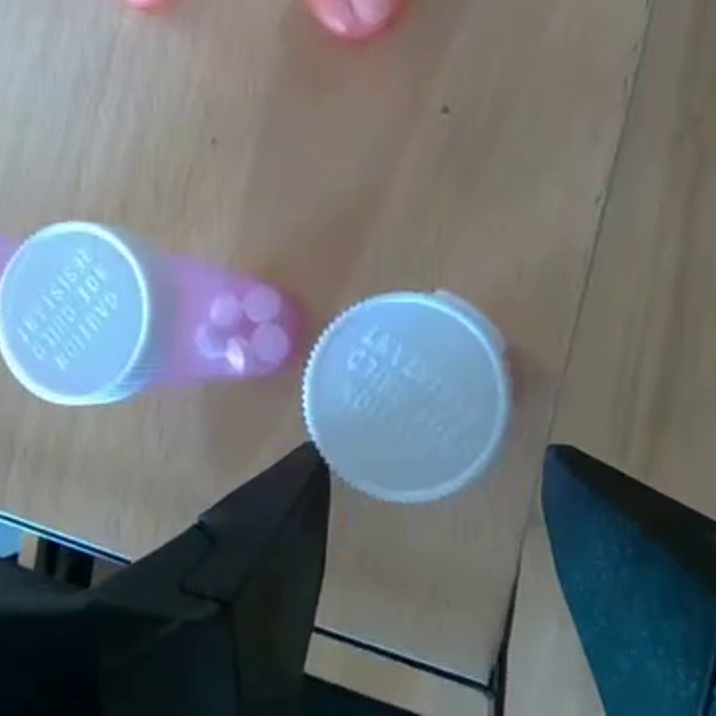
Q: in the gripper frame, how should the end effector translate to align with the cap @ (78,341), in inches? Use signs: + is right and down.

-2.2, -1.1

